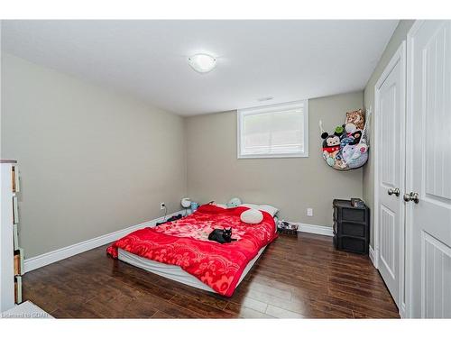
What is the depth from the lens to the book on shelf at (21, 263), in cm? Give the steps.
Edge pixels: (21, 248), (21, 274)
Physical span across the view ≈ 20.7 cm
Span in pixels = 274 - 248 = 26 px
Focal length ≈ 190 px
Distance from the camera = focal length · physical span / span in pixels = 190 · 20.7 / 26 = 151.3 cm
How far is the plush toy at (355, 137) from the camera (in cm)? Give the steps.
Edge pixels: (357, 130), (354, 145)
Physical span across the view ≈ 21.1 cm
Span in pixels = √((357 - 354)² + (145 - 130)²) = 15 px
Distance from the camera = focal length · physical span / span in pixels = 190 · 21.1 / 15 = 267.3 cm
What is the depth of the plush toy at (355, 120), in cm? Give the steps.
Edge pixels: (356, 109), (356, 129)
Physical span across the view ≈ 28.8 cm
Span in pixels = 129 - 109 = 20 px
Distance from the camera = focal length · physical span / span in pixels = 190 · 28.8 / 20 = 273.6 cm
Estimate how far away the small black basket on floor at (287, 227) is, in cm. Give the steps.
Edge pixels: (277, 226), (298, 229)
Physical span across the view ≈ 36.3 cm
Span in pixels = √((298 - 277)² + (229 - 226)²) = 21 px
Distance from the camera = focal length · physical span / span in pixels = 190 · 36.3 / 21 = 328.4 cm
